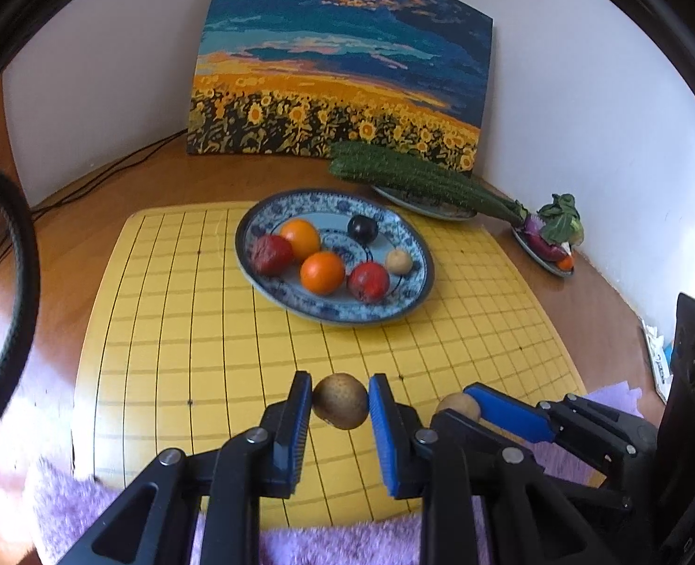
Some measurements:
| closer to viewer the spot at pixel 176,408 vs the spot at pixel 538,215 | the spot at pixel 176,408 |
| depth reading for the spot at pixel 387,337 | 21.3 centimeters |
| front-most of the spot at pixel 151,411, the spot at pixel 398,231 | the spot at pixel 151,411 |
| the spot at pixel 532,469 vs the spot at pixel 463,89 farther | the spot at pixel 463,89 |
